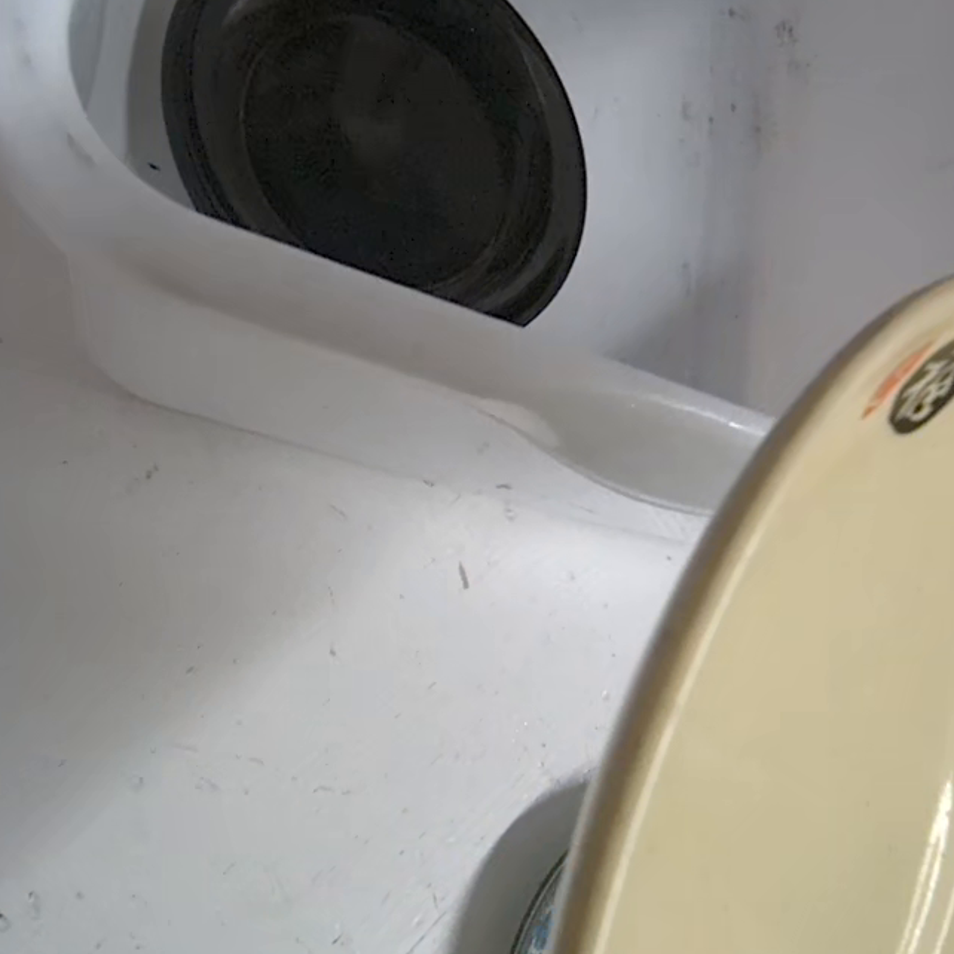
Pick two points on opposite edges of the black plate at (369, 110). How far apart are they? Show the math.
Physical span ~ 14.7 cm
Edge pixels: (168, 23), (583, 172)
Span in the image = sqrt((583 - 168)**2 + (172 - 23)**2) = 441 px
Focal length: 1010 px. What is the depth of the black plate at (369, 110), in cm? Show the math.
Distance = focal length * physical span / span in the image = 1010 * 14.7 / 441 = 33.7 cm
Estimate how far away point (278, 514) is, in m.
0.317
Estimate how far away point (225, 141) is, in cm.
30.8
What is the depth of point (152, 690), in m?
0.289
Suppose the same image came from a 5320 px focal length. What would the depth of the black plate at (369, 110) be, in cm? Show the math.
Distance = focal length * physical span / span in the image = 5320 * 14.7 / 441 = 177.3 cm
